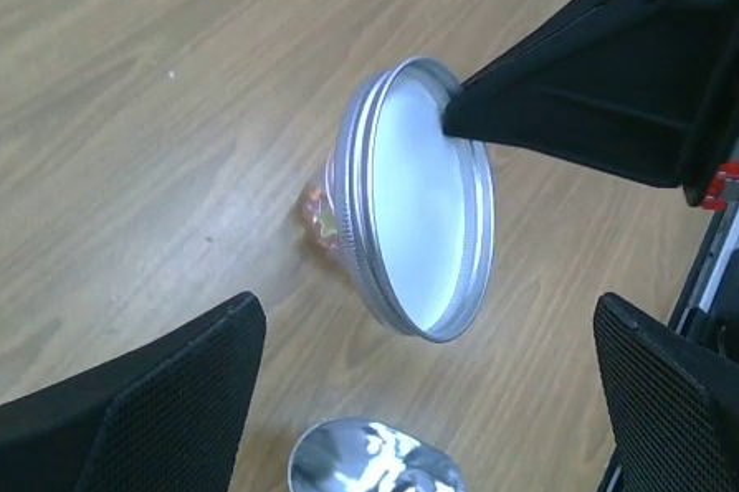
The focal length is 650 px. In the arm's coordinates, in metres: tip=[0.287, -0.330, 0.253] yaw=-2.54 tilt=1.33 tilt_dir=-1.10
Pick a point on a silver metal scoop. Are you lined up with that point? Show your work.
Silver metal scoop: pixel (379, 489)
Spot straight below the gripper: (232, 422)
Error right in the picture ≈ 0.062 m
Error up in the picture ≈ -0.033 m
Picture right, in the arm's axes = (cos(yaw), sin(yaw)) = (cos(-2.54), sin(-2.54)) = (-0.824, -0.566)
Picture up, in the arm's axes = (-sin(yaw), cos(yaw)) = (0.566, -0.824)
Move = error right × picture right + error up × picture up = 0.062 × (-0.824, -0.566) + (-0.033) × (0.566, -0.824) = (-0.070, -0.008) m
Target = tip + move = (0.287, -0.330) + (-0.070, -0.008) = (0.217, -0.338) m
Distance to move = √((-0.070)² + (-0.008)²) = 0.070 m
Lined up (within 0.02 m)? 0.070 ≥ 0.02, so no
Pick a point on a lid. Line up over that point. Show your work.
Lid: pixel (412, 187)
Spot straight below the gripper: (232, 422)
Error right in the picture ≈ 0.014 m
Error up in the picture ≈ 0.052 m
Picture right, in the arm's axes = (cos(yaw), sin(yaw)) = (cos(-2.54), sin(-2.54)) = (-0.824, -0.566)
Picture up, in the arm's axes = (-sin(yaw), cos(yaw)) = (0.566, -0.824)
Move = error right × picture right + error up × picture up = 0.014 × (-0.824, -0.566) + 0.052 × (0.566, -0.824) = (0.018, -0.051) m
Target = tip + move = (0.287, -0.330) + (0.018, -0.051) = (0.305, -0.381) m
Distance to move = √(0.018² + (-0.051)²) = 0.054 m
Already lined up (within 0.02 m)? 0.054 ≥ 0.02, so no
